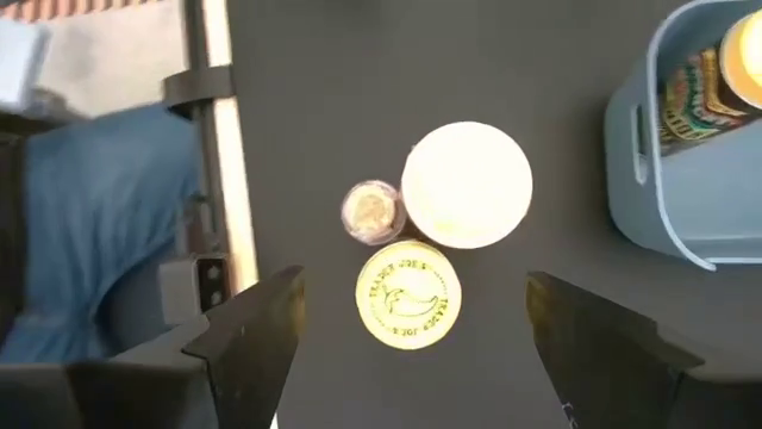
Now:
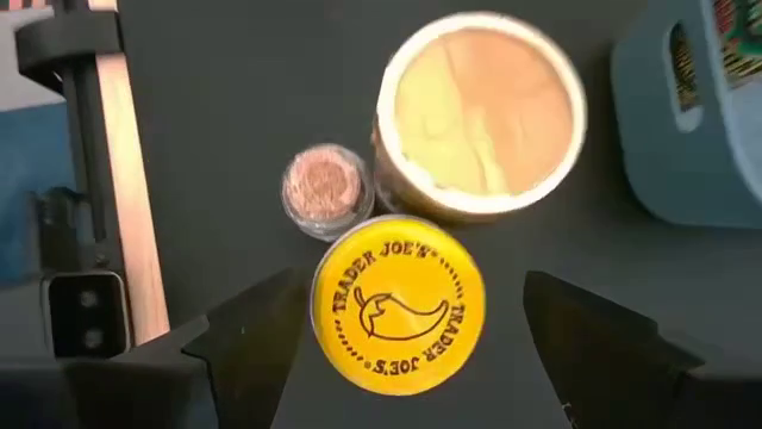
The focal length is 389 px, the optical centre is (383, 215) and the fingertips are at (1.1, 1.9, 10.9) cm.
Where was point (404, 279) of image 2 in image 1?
[412, 282]
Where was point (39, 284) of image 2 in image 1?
[190, 263]
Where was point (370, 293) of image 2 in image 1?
[391, 288]
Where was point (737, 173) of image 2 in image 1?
[661, 220]
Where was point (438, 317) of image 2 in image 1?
[431, 305]
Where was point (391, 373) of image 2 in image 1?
[401, 335]
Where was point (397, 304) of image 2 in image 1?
[406, 296]
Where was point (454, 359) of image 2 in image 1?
[440, 330]
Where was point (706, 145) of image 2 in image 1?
[647, 196]
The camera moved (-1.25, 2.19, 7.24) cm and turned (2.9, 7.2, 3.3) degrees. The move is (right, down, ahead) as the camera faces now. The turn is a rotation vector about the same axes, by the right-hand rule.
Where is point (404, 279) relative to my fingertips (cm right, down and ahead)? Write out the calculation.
Same point in image 1: (412, 282)
Lens distortion: small
Without the rotation = (412, 282) rotated by (-2.9, -7.2, -3.3) degrees = (368, 302)
Shift in x = 368 - 404 = -36 px
Pixels from centre = 368 - 383 = -15 px
Depth = (focal length * move right - pixels from centre * move ahead) / shift = (389 * (-1.25) - (-15) * 7.24) / (-36) = (-486.25 - (-108.6)) / (-36) = -377.65 / (-36) = 10.5 cm
Right of the camera = (x - centre x) * depth / focal length = (404 - 383) * 10.5 / 389 = 0.6 cm
Down from the camera = (y - centre y) * depth / focal length = (279 - 215) * 10.5 / 389 = 1.7 cm
From the fingertips = (right, down, depth) - fingertips = (0.6, 1.7, 10.5) - (1.1, 1.9, 10.9) = (-0.5, -0.2, -0.4) cm
Is that point where the fingertips would close? yes
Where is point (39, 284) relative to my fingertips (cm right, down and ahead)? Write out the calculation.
Same point in image 1: (190, 263)
Lens distortion: small
Without the rotation = (190, 263) rotated by (-2.9, -7.2, -3.3) degrees = (127, 301)
Shift in x = 127 - 39 = 88 px
Pixels from centre = 127 - 383 = -256 px
Depth = (focal length * move right - pixels from centre * move ahead) / shift = (389 * (-1.25) - (-256) * 7.24) / 88 = (-486.25 - (-1853.44)) / 88 = 1367.19 / 88 = 15.5 cm
Right of the camera ~ -13.9 cm
Down from the camera ~ 2.8 cm
From the fingertips = (right, down, depth) - fingertips = (-13.9, 2.8, 15.5) - (1.1, 1.9, 10.9) = (-15.0, 0.9, 4.6) cm
Is that point where the fingertips would close? no
